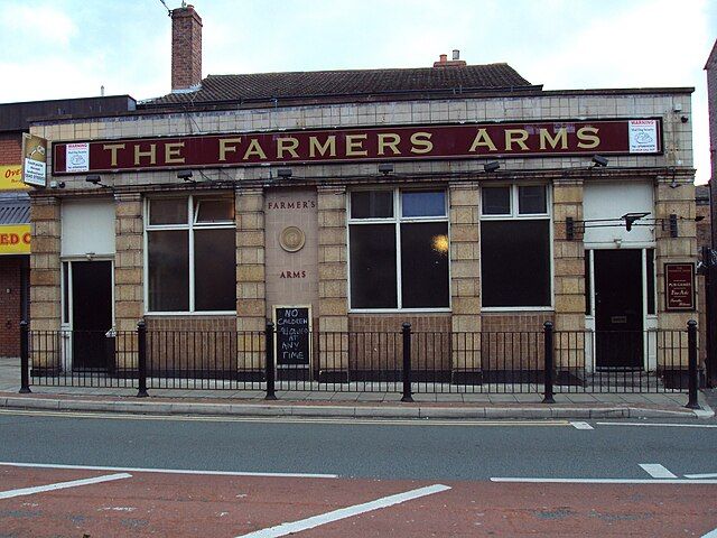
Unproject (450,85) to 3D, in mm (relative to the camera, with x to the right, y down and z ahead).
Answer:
(2410, -4775, 17688)

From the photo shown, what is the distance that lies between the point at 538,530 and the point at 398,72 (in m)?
18.3

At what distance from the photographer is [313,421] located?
10133mm

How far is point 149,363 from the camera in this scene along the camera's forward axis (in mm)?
14148

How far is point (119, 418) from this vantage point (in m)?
10.5

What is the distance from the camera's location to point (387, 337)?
1320 centimetres

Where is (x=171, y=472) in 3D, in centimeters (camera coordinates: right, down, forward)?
(-194, 211, 704)

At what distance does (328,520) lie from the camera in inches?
216

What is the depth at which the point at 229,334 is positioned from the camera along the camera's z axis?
13852mm

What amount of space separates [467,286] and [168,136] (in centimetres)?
691

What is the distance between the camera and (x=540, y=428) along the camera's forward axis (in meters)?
9.45

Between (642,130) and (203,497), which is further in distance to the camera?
(642,130)

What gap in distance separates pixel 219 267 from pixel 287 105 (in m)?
3.63

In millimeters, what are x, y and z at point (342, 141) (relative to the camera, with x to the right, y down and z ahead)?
(-325, -2546, 13586)

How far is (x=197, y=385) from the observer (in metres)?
13.4

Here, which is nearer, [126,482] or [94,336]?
[126,482]

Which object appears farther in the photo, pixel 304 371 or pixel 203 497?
pixel 304 371

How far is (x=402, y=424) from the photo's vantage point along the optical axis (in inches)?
389

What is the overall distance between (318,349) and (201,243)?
11.2ft

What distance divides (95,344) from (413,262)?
280 inches

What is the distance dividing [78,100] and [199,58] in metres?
4.04
